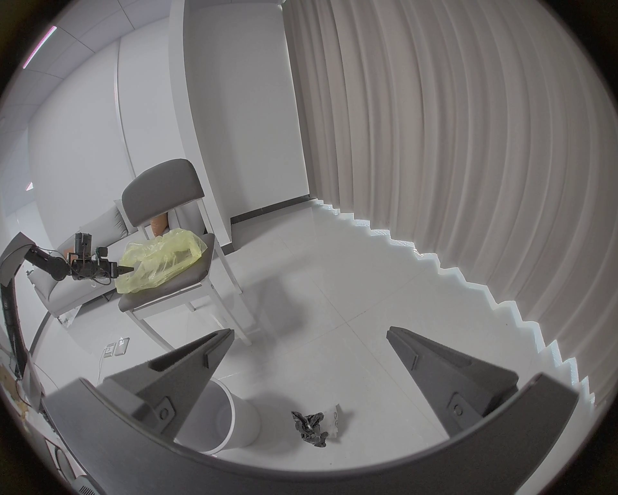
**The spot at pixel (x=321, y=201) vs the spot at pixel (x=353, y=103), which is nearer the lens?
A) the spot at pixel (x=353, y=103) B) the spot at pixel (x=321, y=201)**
A) the spot at pixel (x=353, y=103)

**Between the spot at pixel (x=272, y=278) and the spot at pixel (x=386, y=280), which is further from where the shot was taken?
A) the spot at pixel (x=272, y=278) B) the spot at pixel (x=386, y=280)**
A) the spot at pixel (x=272, y=278)

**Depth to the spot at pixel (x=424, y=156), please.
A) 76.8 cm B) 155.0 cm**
A) 76.8 cm

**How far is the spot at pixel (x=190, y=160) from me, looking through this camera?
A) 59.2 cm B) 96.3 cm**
B) 96.3 cm

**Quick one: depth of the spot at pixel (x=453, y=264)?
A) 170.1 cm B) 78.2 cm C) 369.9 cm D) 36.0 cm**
B) 78.2 cm

